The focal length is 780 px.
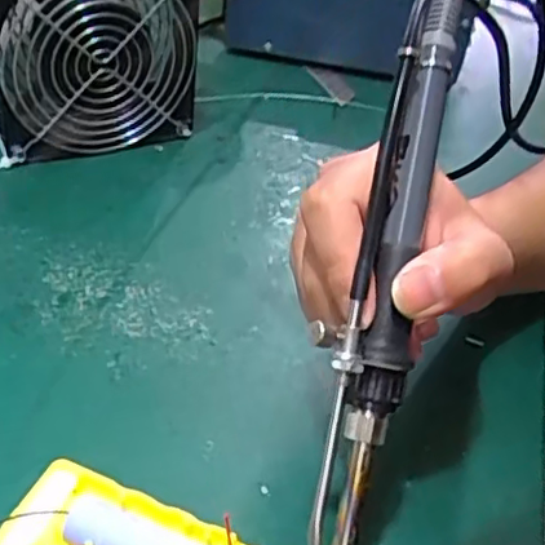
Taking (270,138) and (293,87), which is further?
(293,87)

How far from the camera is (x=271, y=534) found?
0.31m

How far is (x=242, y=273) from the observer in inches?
16.43

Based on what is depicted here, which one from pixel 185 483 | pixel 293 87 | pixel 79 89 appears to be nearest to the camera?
pixel 185 483

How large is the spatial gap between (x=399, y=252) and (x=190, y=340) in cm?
15.5

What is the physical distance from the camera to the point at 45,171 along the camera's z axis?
0.46m

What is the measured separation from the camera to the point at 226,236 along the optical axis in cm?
43.6

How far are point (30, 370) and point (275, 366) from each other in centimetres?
11.4

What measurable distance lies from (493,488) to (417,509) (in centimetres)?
3.7

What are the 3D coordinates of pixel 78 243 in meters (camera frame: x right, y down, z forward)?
(-0.105, -0.016, 0.415)

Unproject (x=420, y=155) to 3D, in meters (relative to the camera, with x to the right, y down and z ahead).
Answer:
(0.048, -0.038, 0.257)

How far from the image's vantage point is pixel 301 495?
32.1 cm

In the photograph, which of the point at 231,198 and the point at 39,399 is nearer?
the point at 39,399

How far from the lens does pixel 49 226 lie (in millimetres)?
423

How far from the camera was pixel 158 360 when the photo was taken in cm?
36.5

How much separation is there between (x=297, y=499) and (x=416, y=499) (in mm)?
49

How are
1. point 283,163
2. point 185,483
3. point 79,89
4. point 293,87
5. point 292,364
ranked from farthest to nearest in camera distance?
point 293,87, point 283,163, point 79,89, point 292,364, point 185,483

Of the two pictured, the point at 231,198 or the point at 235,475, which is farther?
the point at 231,198

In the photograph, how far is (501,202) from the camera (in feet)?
1.16

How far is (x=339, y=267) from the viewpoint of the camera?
0.24 meters

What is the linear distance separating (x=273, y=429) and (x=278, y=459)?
0.01 meters

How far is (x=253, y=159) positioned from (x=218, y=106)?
66mm

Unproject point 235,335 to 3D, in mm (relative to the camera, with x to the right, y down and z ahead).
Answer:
(-18, 31, 383)
